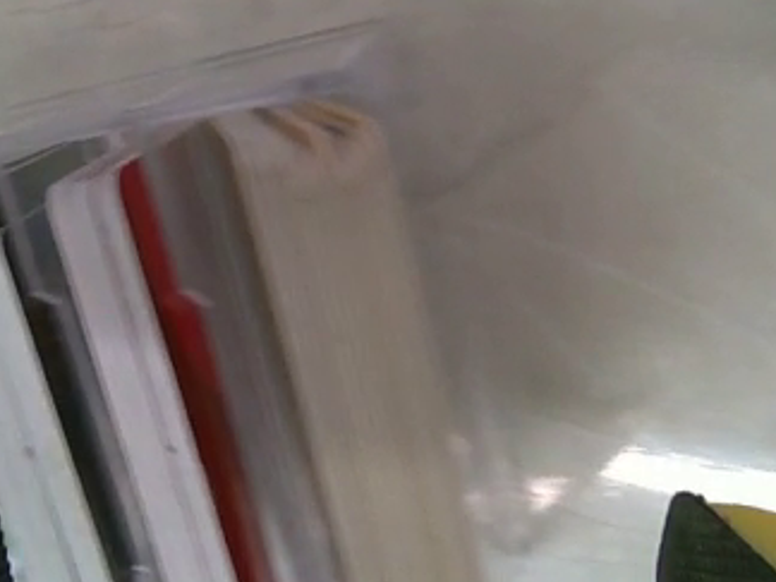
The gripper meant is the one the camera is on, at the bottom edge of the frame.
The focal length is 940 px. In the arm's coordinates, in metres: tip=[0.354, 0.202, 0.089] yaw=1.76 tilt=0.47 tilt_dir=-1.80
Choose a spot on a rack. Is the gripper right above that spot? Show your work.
Rack: at (214, 417)
Where the gripper would land: (356, 525)
Offset right in the image ≈ -0.024 m
Offset up in the image ≈ 0.002 m
Image right, in the arm's axes = (cos(yaw), sin(yaw)) = (cos(1.76), sin(1.76)) = (-0.188, 0.982)
Image up, in the arm's axes = (-sin(yaw), cos(yaw)) = (-0.982, -0.188)
Move = offset right × image right + offset up × image up = -0.024 × (-0.188, 0.982) + 0.002 × (-0.982, -0.188) = (0.003, -0.024) m
Goal = tip + move = (0.354, 0.202) + (0.003, -0.024) = (0.357, 0.178) m
Length of the move = √(0.003² + (-0.024)²) = 0.024 m
Lined up (within 0.02 m)? 0.024 ≥ 0.02, so no
